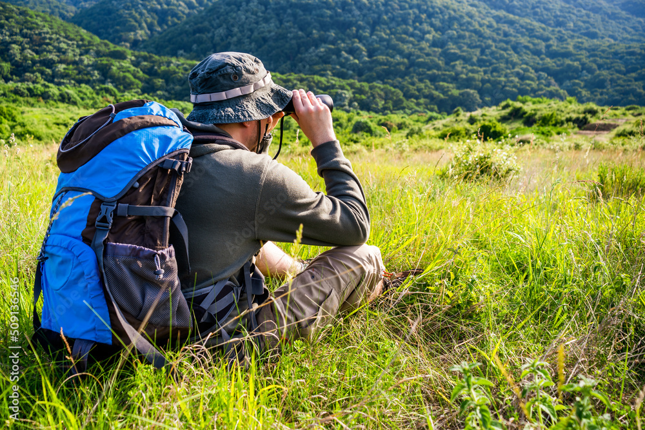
The bucket hat seen at <234, 89> lies at roughly 1.013 m from the camera.
Relative to the camera, the blue backpack seen at <115, 237> sits at a depth of 0.802 m.
Measured from the camera, the farther of the olive green fleece jacket and the binoculars is the binoculars.
In camera coordinates, the surface at <167, 173> has a depth of 0.833 m.
The blue backpack seen at <115, 237> and the binoculars seen at <319, 97> are 0.656 m apart.
The range from the camera to the surface at <96, 316> is 0.800 m.
In camera coordinates, the surface at <351, 233> has a depth of 1.019 m.
The olive green fleece jacket seen at <264, 207> lies at a distance from the bucket hat seen at <234, 89> of about 0.324 m.
